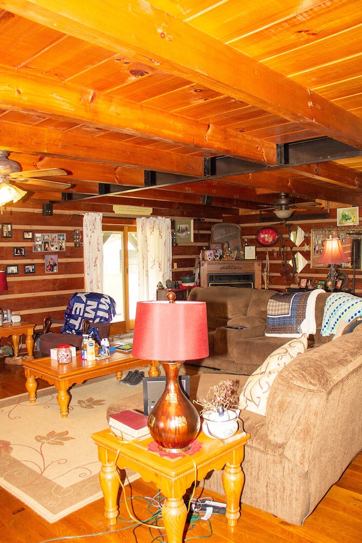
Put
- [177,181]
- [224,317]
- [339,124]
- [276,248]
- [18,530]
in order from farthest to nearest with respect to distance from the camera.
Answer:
1. [276,248]
2. [224,317]
3. [177,181]
4. [339,124]
5. [18,530]

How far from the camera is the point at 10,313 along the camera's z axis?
621 centimetres

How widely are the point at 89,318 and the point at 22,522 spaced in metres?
3.75

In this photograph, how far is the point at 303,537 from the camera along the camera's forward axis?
7.85 feet

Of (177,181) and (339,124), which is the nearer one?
(339,124)

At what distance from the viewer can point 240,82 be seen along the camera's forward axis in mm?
2113

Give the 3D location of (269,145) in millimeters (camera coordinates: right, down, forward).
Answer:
(792, -1126, 3963)

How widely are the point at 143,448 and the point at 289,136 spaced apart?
274cm

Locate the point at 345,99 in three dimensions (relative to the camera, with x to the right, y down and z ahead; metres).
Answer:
(1.07, -1.11, 2.87)

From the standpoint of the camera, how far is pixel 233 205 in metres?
7.98

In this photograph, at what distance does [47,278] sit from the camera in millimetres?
7031

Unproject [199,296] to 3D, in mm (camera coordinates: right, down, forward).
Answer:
(264, 362, 6371)

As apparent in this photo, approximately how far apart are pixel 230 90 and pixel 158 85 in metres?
0.60

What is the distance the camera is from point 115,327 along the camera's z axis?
813 cm

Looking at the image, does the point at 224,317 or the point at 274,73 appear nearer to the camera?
the point at 274,73

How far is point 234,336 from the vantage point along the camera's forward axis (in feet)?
17.3

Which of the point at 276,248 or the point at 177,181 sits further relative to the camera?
the point at 276,248

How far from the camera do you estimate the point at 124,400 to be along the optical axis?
3.19m

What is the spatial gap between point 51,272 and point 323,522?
5.57 m

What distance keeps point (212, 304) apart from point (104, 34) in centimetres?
477

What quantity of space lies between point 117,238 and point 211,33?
645 centimetres

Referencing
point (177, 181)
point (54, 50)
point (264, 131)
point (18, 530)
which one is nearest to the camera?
point (54, 50)

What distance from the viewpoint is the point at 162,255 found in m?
8.49
